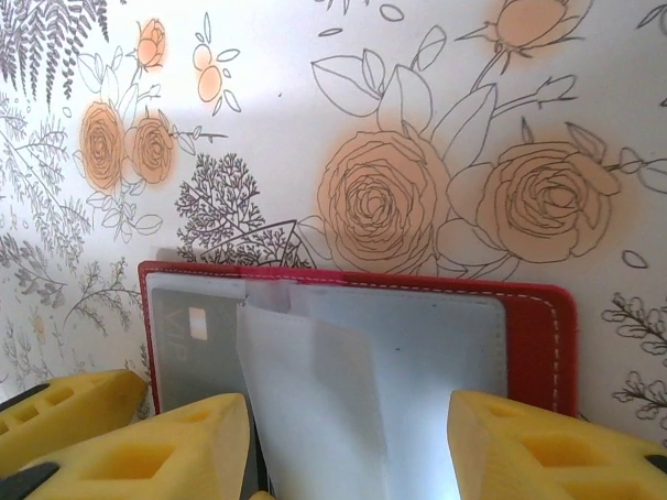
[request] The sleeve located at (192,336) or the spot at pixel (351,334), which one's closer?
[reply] the spot at pixel (351,334)
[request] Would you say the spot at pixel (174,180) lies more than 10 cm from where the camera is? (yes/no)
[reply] yes
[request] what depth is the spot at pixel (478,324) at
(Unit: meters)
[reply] 0.098 m
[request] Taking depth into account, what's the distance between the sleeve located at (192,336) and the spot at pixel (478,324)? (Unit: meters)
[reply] 0.100 m
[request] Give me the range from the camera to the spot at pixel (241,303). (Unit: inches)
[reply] 5.4 in
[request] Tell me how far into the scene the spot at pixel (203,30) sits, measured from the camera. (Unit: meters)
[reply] 0.147 m
